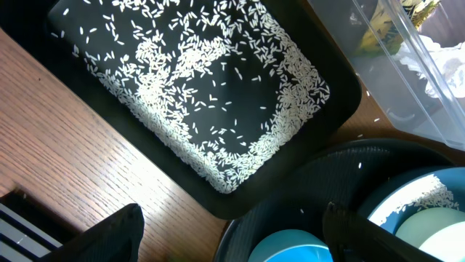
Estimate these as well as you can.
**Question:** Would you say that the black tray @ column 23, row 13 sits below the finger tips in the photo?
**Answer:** No.

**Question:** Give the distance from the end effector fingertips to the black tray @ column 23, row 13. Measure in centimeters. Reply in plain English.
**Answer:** From the fingertips, the distance to the black tray @ column 23, row 13 comes to 24.1 cm.

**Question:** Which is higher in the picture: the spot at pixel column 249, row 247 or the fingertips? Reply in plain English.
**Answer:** The fingertips are higher in the picture.

